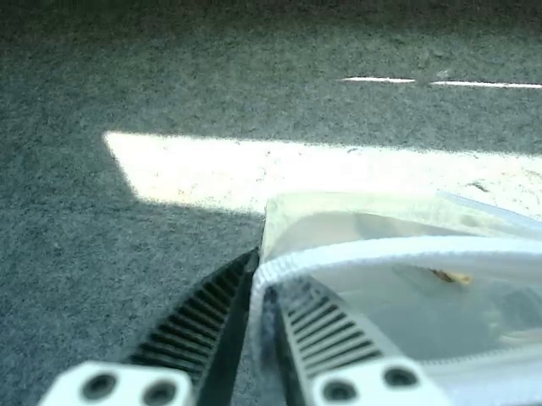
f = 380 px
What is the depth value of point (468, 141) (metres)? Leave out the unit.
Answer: 0.31
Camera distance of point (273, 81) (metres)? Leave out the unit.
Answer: 0.34
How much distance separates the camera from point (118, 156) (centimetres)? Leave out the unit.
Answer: 32
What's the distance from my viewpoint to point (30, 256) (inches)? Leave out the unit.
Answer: 11
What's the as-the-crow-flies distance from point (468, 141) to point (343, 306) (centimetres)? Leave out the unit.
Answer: 27
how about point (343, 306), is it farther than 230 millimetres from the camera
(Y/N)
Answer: N
